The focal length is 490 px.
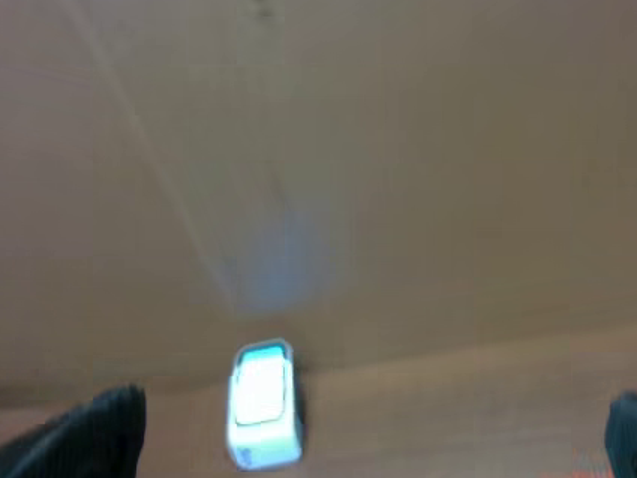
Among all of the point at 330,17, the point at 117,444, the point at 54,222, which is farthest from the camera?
the point at 54,222

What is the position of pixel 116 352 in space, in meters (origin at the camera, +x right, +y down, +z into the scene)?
(-0.322, 0.183, 0.824)

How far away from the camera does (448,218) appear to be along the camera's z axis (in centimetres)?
60.7

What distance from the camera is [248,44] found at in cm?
51.3

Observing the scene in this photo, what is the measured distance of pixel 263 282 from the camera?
702 mm

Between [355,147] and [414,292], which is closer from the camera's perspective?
[355,147]

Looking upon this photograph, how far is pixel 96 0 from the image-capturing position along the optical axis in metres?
0.507

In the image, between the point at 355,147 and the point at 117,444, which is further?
the point at 355,147

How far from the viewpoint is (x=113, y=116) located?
0.581m

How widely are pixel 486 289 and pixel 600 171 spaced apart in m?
0.218

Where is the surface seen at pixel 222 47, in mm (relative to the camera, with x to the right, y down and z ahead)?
(-98, -199, 518)

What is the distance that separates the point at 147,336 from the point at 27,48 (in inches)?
16.98

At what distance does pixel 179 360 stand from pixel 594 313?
25.52 inches

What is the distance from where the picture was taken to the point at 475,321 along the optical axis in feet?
2.288

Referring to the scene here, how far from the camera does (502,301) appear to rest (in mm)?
672

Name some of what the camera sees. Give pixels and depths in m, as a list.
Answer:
- scanner (264, 403): 0.671 m

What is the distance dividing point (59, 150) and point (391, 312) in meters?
0.475

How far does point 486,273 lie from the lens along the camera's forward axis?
64.9 centimetres
